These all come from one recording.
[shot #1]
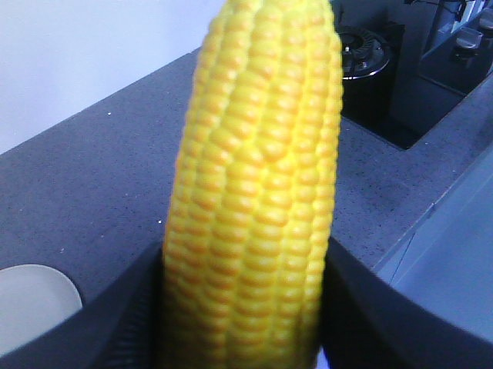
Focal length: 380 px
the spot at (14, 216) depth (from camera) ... 60.3 centimeters.
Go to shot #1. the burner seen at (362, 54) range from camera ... 76.0 centimeters.
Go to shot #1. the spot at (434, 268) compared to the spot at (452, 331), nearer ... The spot at (452, 331).
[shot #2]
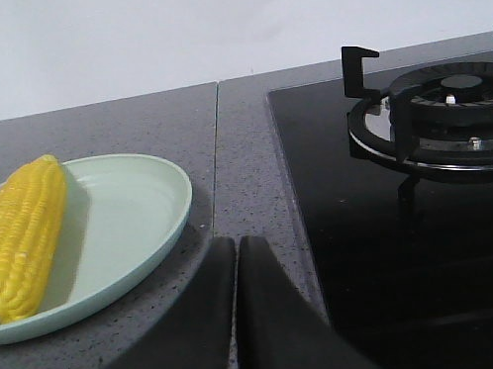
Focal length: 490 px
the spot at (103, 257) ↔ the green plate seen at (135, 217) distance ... 4.4 centimeters.
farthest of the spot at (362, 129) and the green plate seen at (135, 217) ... The spot at (362, 129).
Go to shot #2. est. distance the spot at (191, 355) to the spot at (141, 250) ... 25.0 centimeters.
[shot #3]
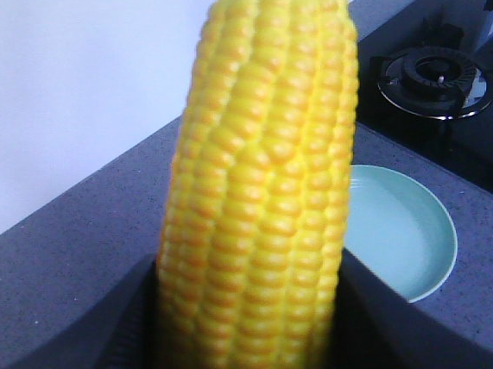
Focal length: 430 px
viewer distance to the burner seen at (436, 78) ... 67.6 centimeters.
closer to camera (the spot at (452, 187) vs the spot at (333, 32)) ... The spot at (333, 32).
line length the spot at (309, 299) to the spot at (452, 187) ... 54.4 centimeters.
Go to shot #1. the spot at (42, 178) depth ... 64.9 centimeters.
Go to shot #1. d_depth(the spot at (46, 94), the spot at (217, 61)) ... 61.1 centimeters.
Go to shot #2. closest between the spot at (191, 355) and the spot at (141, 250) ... The spot at (191, 355).
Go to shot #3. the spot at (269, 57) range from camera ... 9.2 centimeters.
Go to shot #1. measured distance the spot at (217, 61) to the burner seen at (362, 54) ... 74.0 centimeters.
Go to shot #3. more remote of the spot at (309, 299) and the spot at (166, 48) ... The spot at (166, 48).
